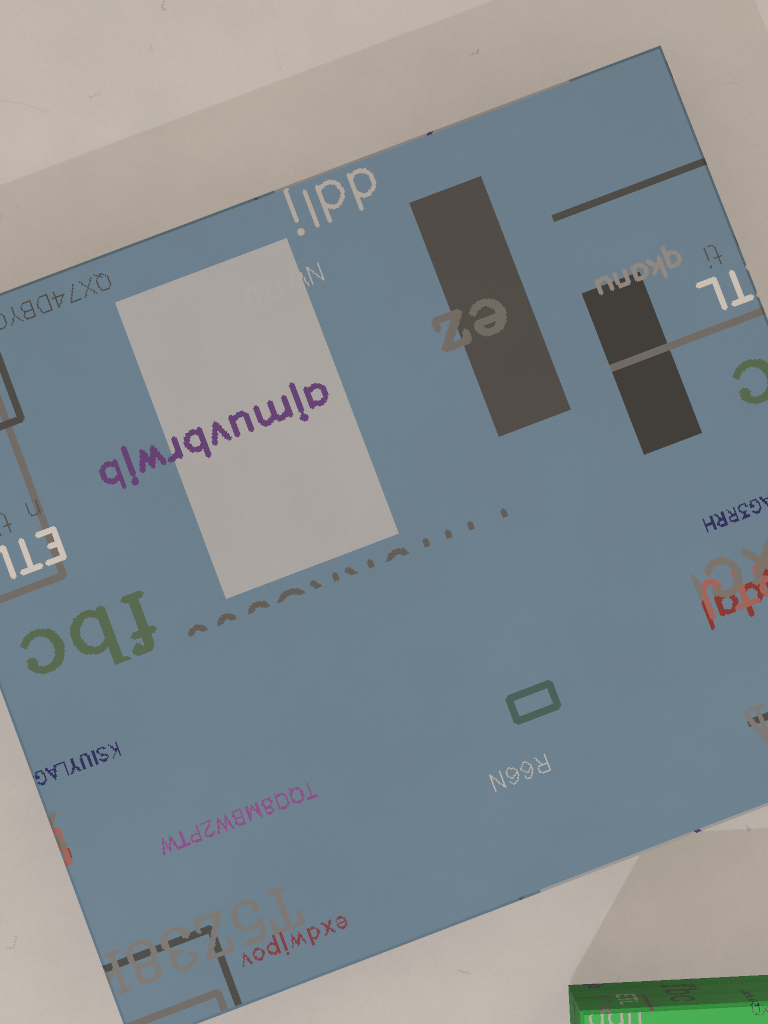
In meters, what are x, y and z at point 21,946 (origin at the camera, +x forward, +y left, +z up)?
(0.426, 0.087, -0.104)

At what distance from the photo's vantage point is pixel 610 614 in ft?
1.325

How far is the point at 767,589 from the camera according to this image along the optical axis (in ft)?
1.326

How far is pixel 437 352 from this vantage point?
1.334ft

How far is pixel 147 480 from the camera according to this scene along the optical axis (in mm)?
405

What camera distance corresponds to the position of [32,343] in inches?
16.02

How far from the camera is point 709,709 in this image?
1.322 ft

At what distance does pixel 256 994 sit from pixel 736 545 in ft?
0.488

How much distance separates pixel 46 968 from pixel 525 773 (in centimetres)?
12.6

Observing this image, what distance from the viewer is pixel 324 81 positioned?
1.427 feet

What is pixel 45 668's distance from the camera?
1.324ft

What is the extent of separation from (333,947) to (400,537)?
0.094 metres

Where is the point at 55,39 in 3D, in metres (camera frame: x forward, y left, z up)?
(0.436, 0.081, 0.116)

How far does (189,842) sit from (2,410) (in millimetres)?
107

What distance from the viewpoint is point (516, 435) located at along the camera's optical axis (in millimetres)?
406

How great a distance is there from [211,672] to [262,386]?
6.6 centimetres

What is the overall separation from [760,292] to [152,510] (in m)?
0.157

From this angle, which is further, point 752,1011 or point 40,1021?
point 40,1021

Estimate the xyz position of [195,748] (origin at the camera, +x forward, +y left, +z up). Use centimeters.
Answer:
(40.3, 4.3, -5.4)
